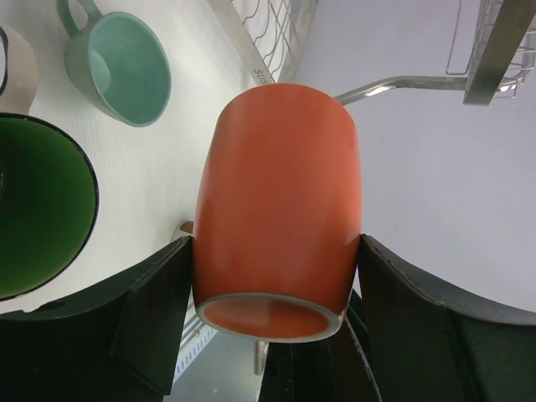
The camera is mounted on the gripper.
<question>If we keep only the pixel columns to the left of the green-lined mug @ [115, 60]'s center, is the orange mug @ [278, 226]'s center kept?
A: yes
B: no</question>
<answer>B: no</answer>
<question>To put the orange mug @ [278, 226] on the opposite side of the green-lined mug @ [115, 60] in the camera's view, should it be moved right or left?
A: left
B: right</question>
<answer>A: left</answer>
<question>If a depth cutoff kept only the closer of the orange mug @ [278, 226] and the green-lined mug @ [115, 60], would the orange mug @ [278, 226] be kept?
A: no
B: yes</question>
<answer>B: yes</answer>
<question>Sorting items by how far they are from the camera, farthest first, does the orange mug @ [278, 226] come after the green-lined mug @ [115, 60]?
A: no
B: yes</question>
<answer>B: yes</answer>
